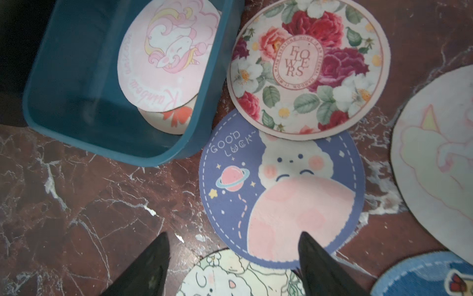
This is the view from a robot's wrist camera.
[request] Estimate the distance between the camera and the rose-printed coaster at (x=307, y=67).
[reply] 19.7 cm
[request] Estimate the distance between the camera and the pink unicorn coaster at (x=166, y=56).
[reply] 24.2 cm
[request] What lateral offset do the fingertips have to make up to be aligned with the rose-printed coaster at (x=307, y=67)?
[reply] right: 8.8 cm
